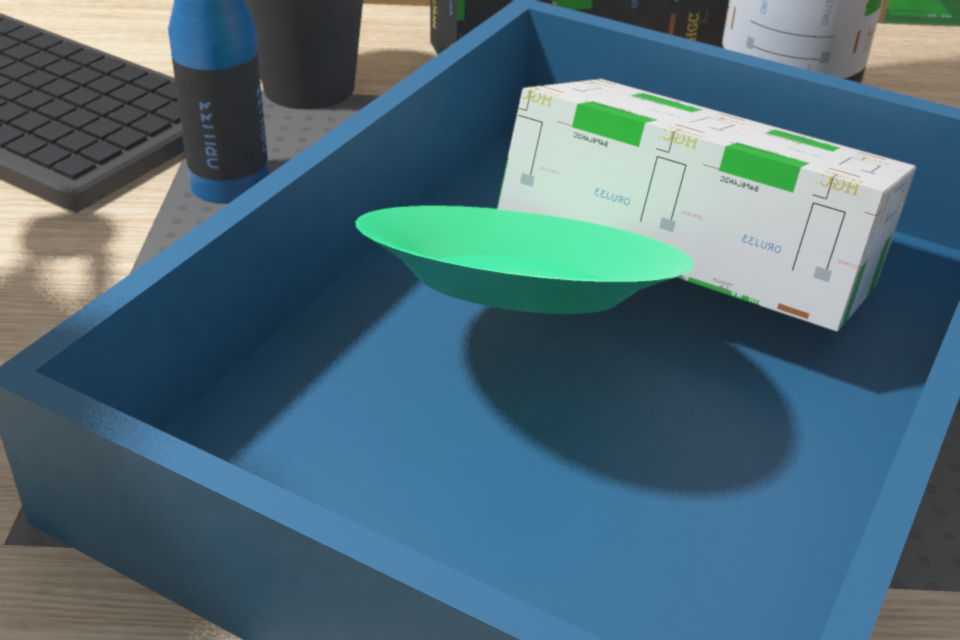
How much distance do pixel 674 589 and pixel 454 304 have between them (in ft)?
0.629

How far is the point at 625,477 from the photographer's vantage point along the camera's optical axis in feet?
1.586

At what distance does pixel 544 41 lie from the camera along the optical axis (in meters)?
0.682

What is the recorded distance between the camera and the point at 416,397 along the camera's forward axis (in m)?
0.518

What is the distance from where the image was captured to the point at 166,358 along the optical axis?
0.482 m

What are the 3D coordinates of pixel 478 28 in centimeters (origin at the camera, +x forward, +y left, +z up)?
(65.2, 0.1, 16.2)

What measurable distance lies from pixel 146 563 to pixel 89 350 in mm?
82

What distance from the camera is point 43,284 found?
58.0cm

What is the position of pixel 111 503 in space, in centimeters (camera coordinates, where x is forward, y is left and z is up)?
(41.4, 13.0, -6.5)

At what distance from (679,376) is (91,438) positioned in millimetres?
262

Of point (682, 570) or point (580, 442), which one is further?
point (580, 442)

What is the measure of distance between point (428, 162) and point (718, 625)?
11.98 inches

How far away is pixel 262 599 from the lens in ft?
1.298

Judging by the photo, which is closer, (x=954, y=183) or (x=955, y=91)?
(x=954, y=183)

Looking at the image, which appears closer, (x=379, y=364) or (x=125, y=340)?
(x=125, y=340)

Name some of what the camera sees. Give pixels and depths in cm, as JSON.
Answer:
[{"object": "plate", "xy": [524, 254], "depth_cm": 53.3}]

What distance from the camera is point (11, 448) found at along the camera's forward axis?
430 millimetres

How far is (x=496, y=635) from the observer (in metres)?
0.337
